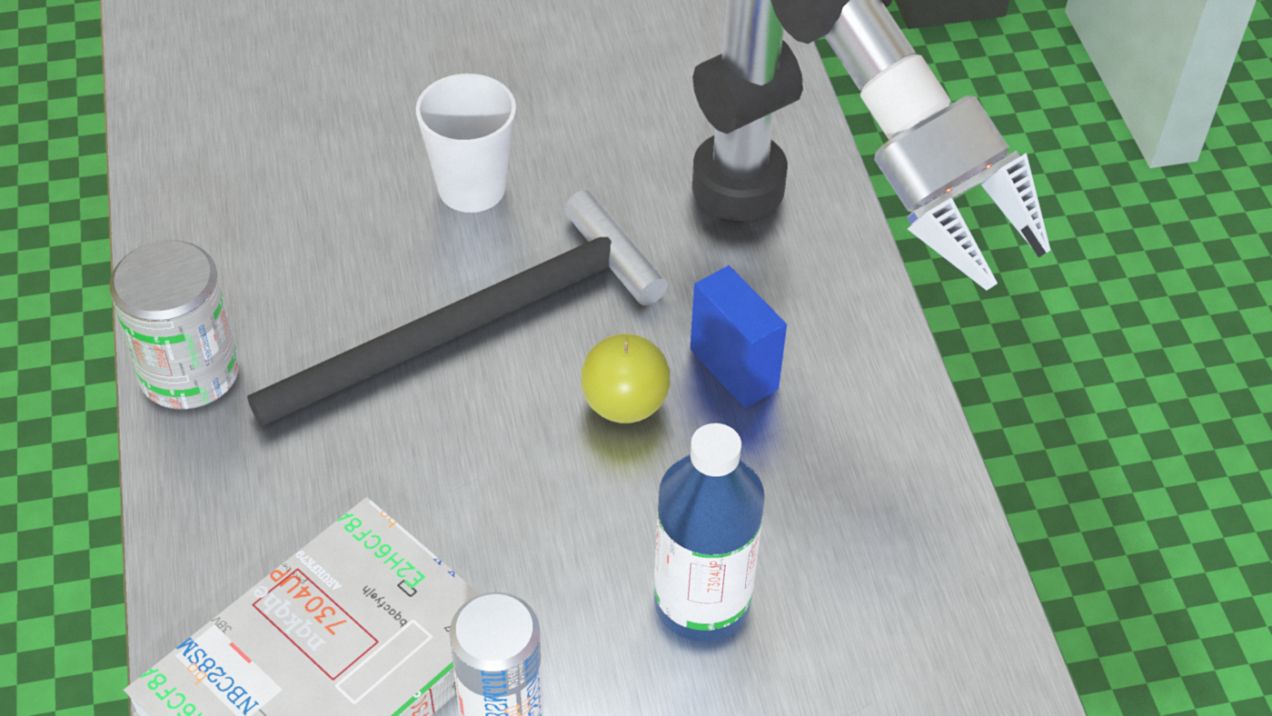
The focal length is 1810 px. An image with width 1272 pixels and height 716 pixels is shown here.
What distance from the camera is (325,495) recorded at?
127.9 centimetres

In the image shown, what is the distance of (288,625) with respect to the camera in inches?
46.29

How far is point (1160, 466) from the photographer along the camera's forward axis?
7.313 ft

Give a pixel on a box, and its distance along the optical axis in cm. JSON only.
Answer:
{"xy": [737, 336], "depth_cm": 128.8}

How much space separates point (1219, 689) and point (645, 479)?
3.380ft

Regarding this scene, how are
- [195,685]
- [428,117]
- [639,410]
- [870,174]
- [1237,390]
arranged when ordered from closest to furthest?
1. [195,685]
2. [639,410]
3. [428,117]
4. [1237,390]
5. [870,174]

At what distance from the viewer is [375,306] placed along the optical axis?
1389 mm

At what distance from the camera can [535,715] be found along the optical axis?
3.668ft

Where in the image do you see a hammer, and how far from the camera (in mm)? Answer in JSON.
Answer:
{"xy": [474, 311], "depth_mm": 1358}

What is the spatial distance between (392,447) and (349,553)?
11.7cm

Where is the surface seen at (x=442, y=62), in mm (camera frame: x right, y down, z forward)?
(-168, -256, 1564)

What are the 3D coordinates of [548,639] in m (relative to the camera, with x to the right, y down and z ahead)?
(-0.059, 0.188, 1.210)

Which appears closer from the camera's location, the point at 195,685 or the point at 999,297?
the point at 195,685

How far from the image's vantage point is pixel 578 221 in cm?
142.5

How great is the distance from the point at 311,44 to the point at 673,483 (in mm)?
651

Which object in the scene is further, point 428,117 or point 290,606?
point 428,117

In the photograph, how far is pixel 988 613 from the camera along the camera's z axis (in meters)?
1.23

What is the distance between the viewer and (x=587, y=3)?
1.62 metres

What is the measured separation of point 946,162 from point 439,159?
424 millimetres
